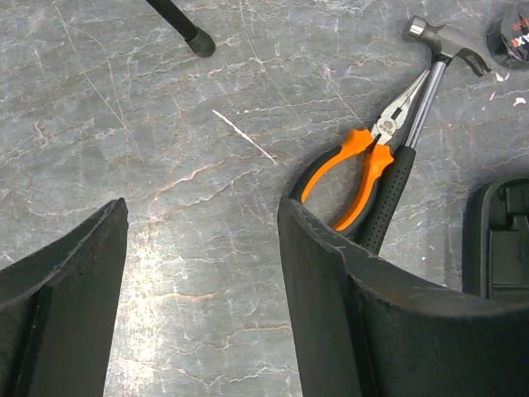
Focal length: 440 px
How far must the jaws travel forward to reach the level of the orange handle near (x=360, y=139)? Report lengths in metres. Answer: 0.146 m.
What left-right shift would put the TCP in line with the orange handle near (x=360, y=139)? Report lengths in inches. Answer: 4.8 in to the right.
